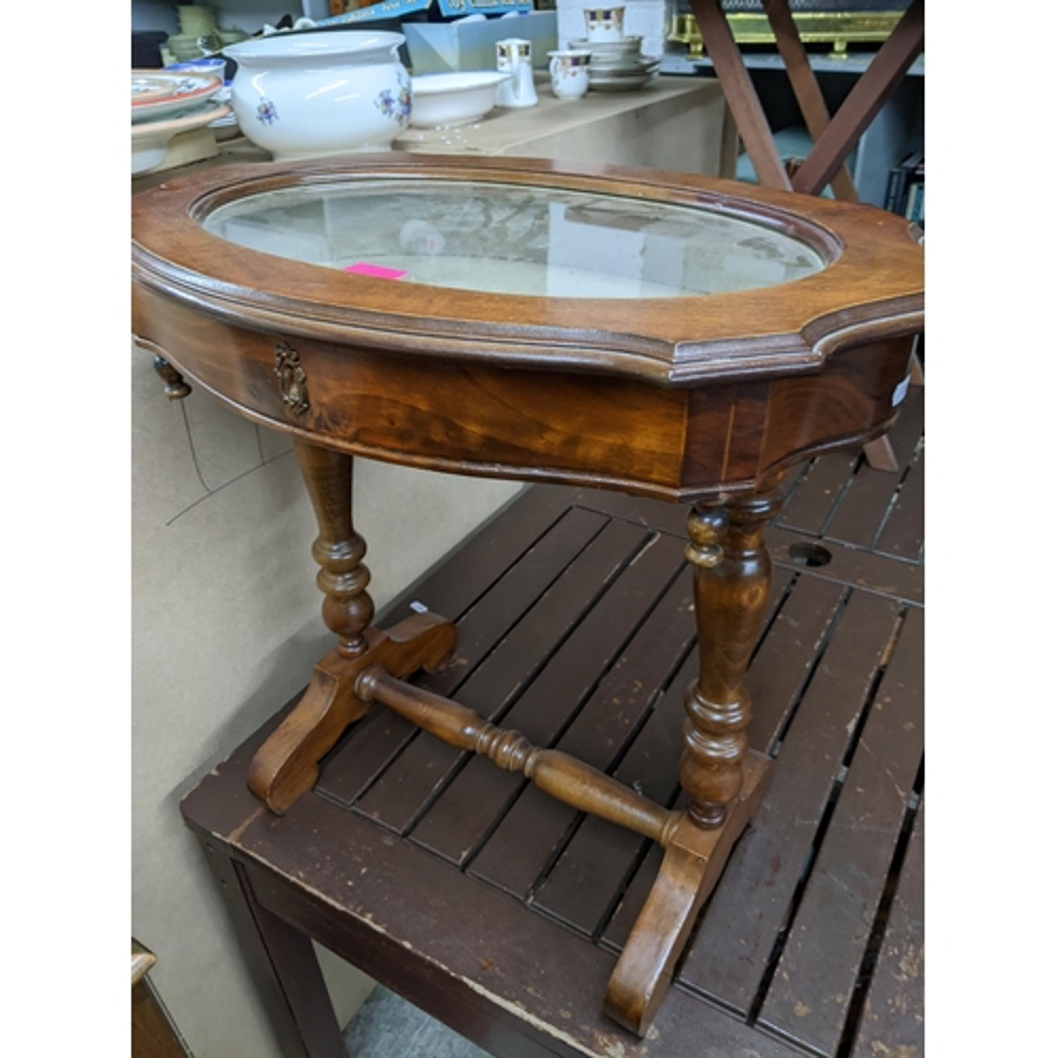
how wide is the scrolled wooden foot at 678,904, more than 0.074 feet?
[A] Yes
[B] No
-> [A] Yes
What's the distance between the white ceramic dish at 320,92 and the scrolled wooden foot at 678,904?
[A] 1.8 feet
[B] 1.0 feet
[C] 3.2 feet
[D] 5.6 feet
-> [C] 3.2 feet
